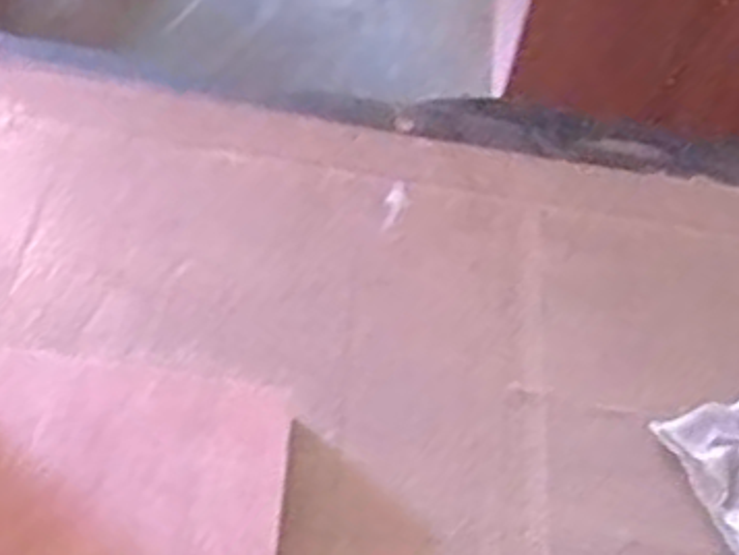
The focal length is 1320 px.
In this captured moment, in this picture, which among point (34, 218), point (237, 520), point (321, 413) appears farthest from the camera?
point (34, 218)

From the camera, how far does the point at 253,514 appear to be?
0.529m

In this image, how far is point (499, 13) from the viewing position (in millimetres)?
1821

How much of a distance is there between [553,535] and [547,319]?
130 mm

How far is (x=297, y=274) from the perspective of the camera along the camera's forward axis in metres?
0.640

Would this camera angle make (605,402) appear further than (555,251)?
No

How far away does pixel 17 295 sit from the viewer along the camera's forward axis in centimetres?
61.3

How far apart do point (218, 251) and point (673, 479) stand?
240 mm

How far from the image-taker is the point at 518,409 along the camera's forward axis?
597mm

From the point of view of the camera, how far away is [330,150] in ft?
2.315

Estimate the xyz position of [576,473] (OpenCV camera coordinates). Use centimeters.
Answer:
(9.0, 8.5, 57.2)

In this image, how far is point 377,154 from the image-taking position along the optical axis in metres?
0.707

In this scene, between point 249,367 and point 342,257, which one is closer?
point 249,367

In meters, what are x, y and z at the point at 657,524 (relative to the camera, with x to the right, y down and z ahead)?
(0.121, 0.104, 0.553)

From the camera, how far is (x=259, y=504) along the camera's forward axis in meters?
0.535

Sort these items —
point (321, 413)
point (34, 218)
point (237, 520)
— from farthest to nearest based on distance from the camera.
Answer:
point (34, 218)
point (321, 413)
point (237, 520)

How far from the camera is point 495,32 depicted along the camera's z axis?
6.055ft

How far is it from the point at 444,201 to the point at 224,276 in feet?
0.419

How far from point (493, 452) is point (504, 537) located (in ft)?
0.150

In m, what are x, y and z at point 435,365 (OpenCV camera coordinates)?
(0.031, 0.041, 0.611)

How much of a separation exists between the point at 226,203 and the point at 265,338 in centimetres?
9.4

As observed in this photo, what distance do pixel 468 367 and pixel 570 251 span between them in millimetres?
107

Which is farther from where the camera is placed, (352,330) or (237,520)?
(352,330)
